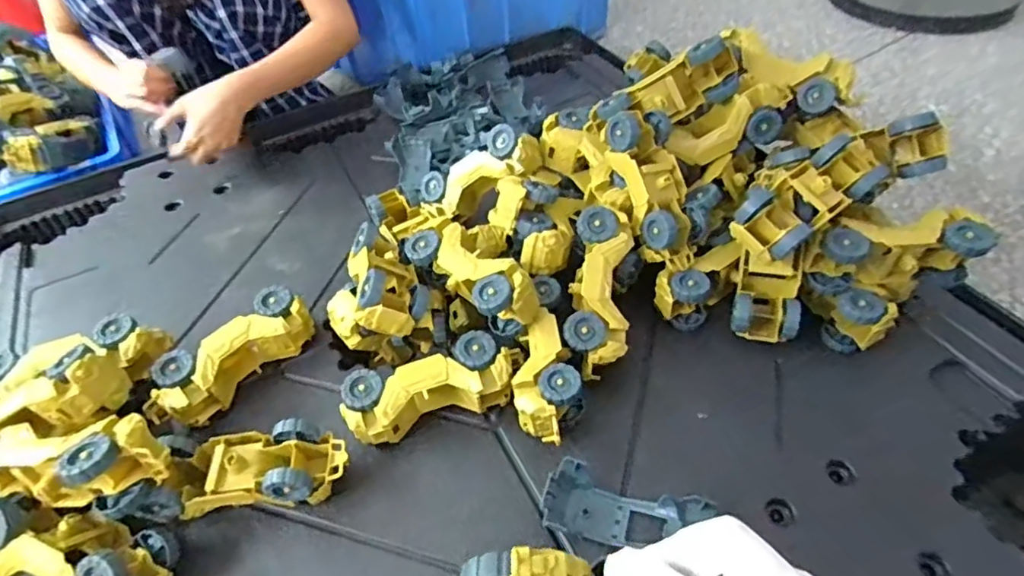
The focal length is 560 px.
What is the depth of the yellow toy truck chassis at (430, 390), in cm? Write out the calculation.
Edges: (338, 408), (522, 362)
True size: about 18.3 cm
Apparent size = sqrt((522 - 338)^2 + (408 - 362)^2) = 190 px
Depth = focal length * true size / apparent size = 560 * 18.3 / 190 = 53.9 cm
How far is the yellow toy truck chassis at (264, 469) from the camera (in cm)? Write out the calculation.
Edges: (185, 475), (349, 455)
True size: about 14.7 cm
Apparent size = sqrt((349 - 185)^2 + (475 - 455)^2) = 165 px
Depth = focal length * true size / apparent size = 560 * 14.7 / 165 = 49.9 cm
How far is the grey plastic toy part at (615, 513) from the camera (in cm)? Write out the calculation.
Edges: (557, 466), (717, 515)
True size: about 14.2 cm
Apparent size = sqrt((717 - 557)^2 + (515 - 466)^2) = 167 px
Depth = focal length * true size / apparent size = 560 * 14.2 / 167 = 47.6 cm
